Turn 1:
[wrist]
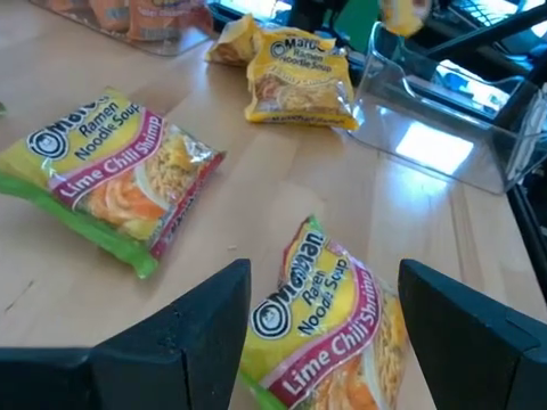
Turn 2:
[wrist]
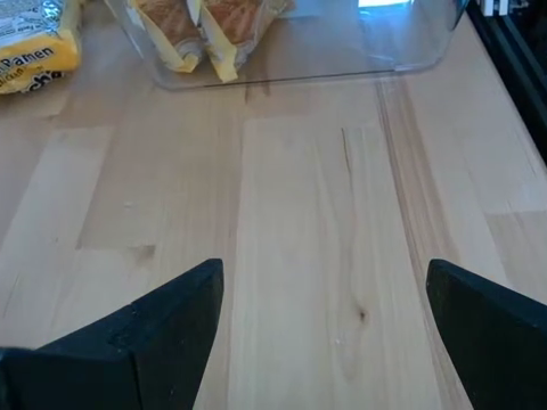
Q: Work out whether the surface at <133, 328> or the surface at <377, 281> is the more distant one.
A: The surface at <377, 281>.
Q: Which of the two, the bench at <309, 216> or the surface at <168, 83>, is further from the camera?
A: The surface at <168, 83>.
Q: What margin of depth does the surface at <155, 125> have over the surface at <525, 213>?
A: 67 mm.
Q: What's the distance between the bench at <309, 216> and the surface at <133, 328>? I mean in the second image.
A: 155 mm.
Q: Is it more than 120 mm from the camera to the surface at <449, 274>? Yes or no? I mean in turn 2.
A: No.
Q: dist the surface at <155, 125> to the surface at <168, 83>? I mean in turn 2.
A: 44 mm.
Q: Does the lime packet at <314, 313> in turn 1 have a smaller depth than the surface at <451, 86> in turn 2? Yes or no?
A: Yes.
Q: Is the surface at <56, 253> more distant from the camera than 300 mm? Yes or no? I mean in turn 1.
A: No.
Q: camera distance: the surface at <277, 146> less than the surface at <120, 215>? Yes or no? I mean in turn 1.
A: No.
